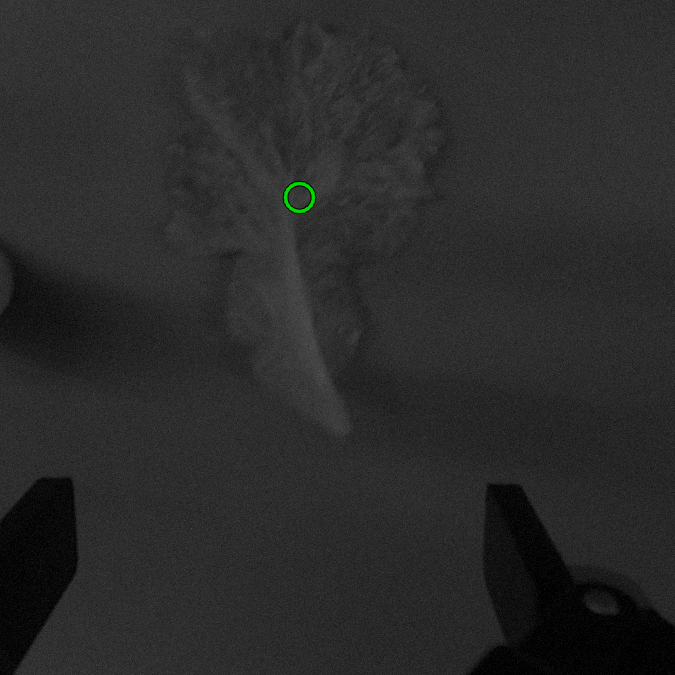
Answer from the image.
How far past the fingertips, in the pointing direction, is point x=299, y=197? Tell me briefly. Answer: Around 14.0 cm forward.
